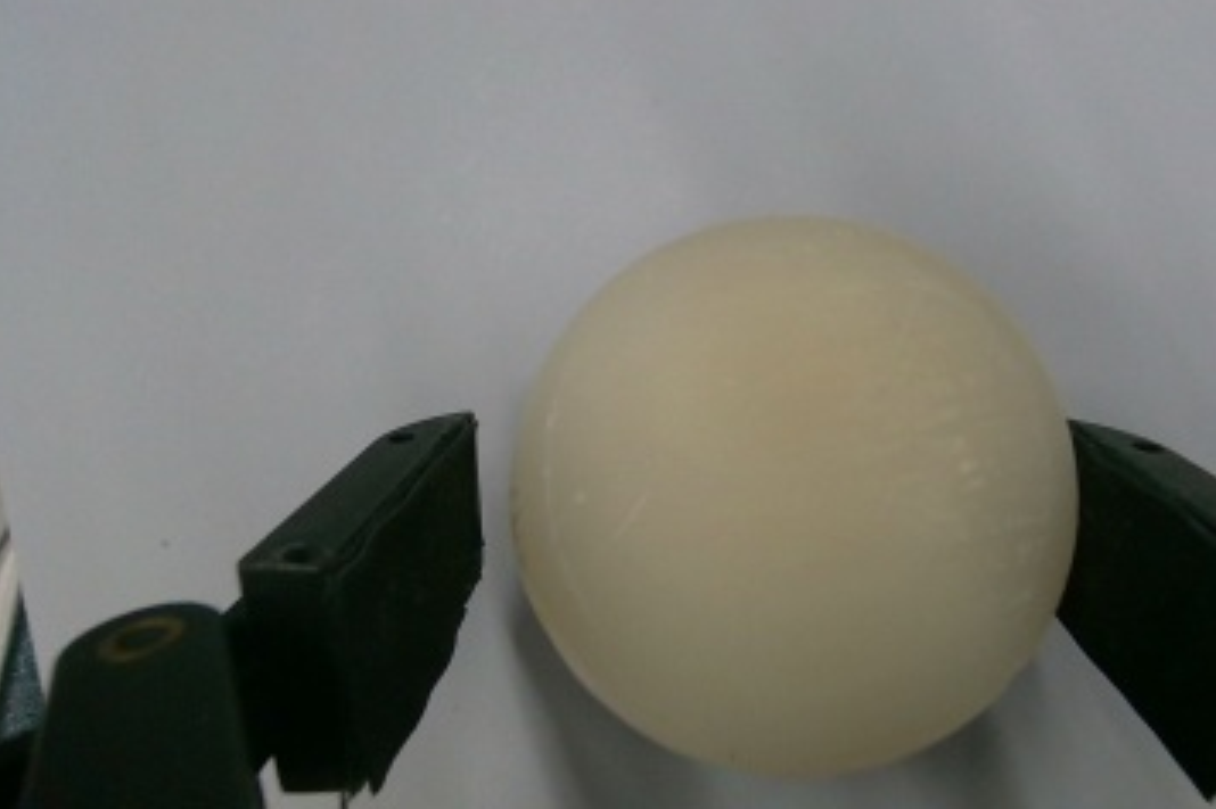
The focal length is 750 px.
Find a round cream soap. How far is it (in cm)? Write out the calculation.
Position in the image: (794, 496)
Endpoints: (514, 496), (1074, 496)
Size in pixels = 1074 − 514 = 560 px
Actual size ≈ 6.2 cm
Depth = focal length × actual size ÷ size in pixels = 750 × 6.2 ÷ 560 = 8.3 cm
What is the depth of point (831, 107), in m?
0.128
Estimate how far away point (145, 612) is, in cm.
6.3
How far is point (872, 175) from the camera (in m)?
0.125
